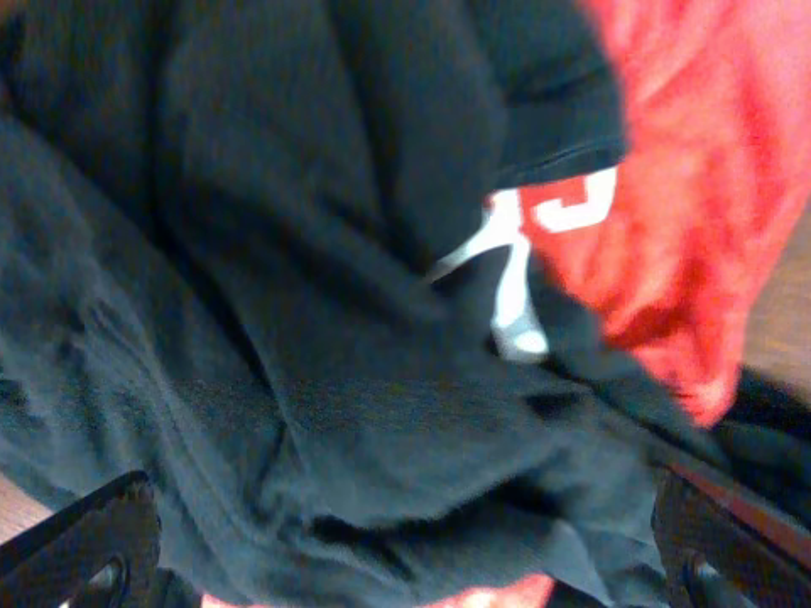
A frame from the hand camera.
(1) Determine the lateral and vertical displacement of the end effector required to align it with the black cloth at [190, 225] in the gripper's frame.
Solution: Left by 5.8 centimeters, up by 2.7 centimeters.
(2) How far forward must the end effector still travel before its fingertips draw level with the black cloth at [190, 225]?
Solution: Approximately 7.0 centimeters.
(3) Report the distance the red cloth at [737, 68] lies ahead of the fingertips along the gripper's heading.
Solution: Approximately 14.7 centimeters.
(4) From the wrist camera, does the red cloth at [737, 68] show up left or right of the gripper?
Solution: Right.
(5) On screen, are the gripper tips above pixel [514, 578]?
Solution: Yes.
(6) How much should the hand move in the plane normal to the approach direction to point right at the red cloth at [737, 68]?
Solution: Right by 12.0 centimeters, up by 6.2 centimeters.
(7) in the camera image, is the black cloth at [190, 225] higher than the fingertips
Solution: Yes.
